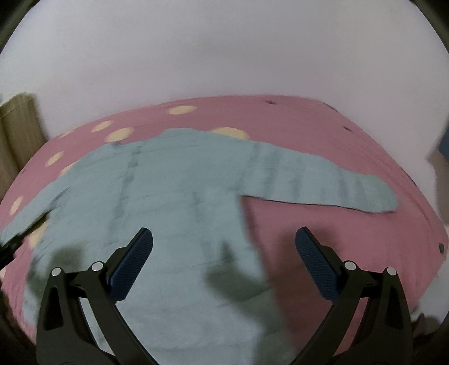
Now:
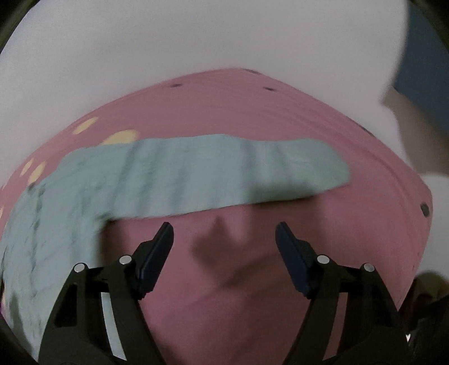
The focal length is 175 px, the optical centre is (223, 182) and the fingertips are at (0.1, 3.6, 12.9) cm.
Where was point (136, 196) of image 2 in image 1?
[264, 182]
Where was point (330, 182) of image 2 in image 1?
[386, 208]
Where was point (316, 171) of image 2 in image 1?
[379, 198]
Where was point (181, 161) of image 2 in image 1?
[295, 167]
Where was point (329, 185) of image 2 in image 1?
[385, 210]
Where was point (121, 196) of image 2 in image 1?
[249, 179]
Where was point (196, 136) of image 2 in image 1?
[303, 153]
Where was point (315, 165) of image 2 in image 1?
[379, 195]
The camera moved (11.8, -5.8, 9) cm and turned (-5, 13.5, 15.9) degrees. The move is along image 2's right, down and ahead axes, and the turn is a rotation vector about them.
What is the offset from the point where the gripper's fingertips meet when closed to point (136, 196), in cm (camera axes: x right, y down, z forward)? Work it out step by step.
Match in image 1: (264, 182)
Lens distortion: too large to triangulate
Depth by eye ≈ 23.0 cm
Right of the camera ≈ -12.5 cm
Down from the camera ≈ 1.9 cm
From the fingertips = (right, down, depth) - fingertips = (-12.5, 1.9, 23.0) - (0.1, 3.6, 12.9) = (-12.6, -1.7, 10.1) cm
Between the fingers? no
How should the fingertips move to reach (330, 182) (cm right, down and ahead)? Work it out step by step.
Match in image 1: (386, 208)
Lens distortion: too large to triangulate
Depth by eye ≈ 23.3 cm
Right of the camera ≈ 16.6 cm
Down from the camera ≈ 0.0 cm
From the fingertips = (right, down, depth) - fingertips = (16.6, 0.0, 23.3) - (0.1, 3.6, 12.9) = (16.5, -3.6, 10.4) cm
Between the fingers? no
